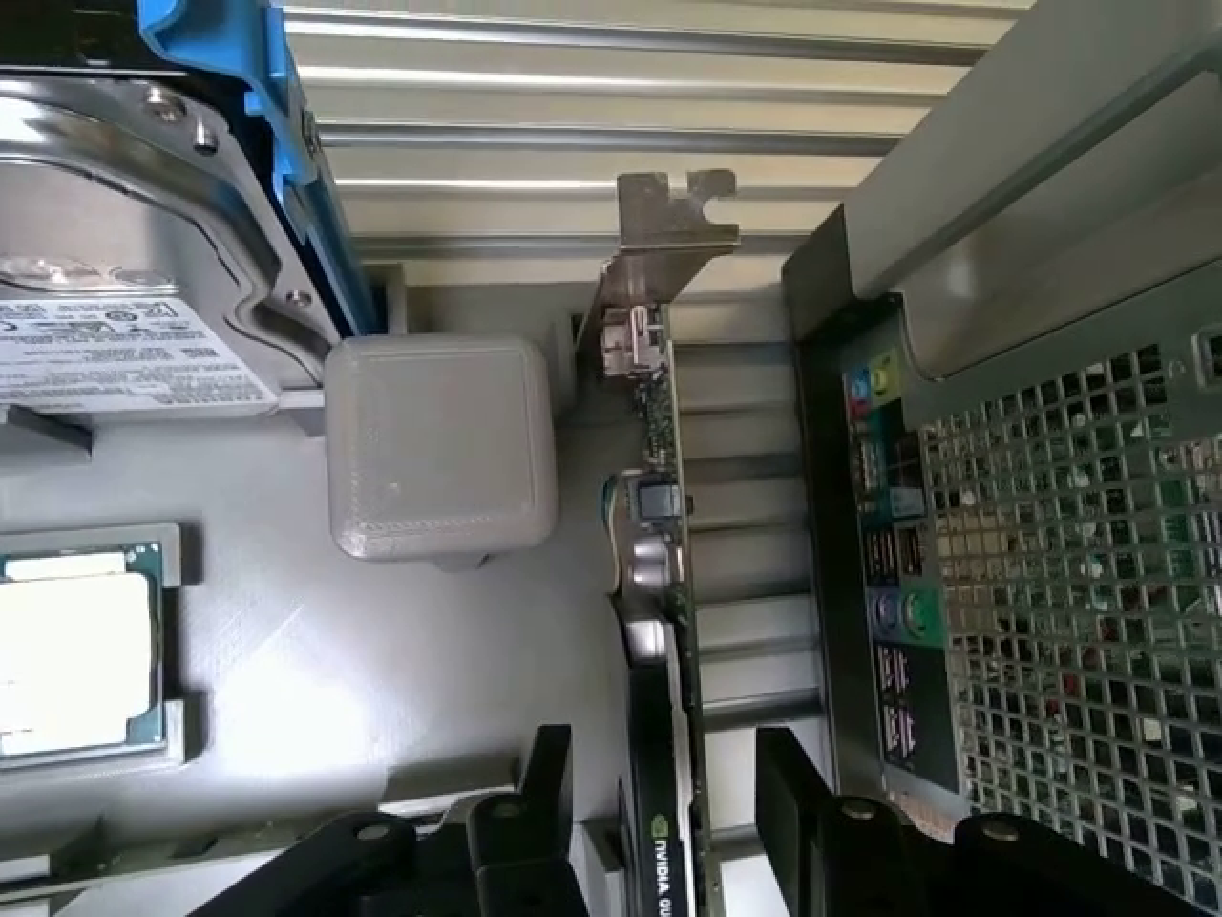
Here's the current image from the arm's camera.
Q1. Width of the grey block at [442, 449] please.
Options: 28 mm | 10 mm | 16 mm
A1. 28 mm

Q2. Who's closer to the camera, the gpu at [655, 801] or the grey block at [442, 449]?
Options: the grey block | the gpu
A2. the grey block

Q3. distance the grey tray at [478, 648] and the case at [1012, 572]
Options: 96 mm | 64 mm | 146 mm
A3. 146 mm

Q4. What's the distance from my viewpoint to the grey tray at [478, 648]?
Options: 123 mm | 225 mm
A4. 225 mm

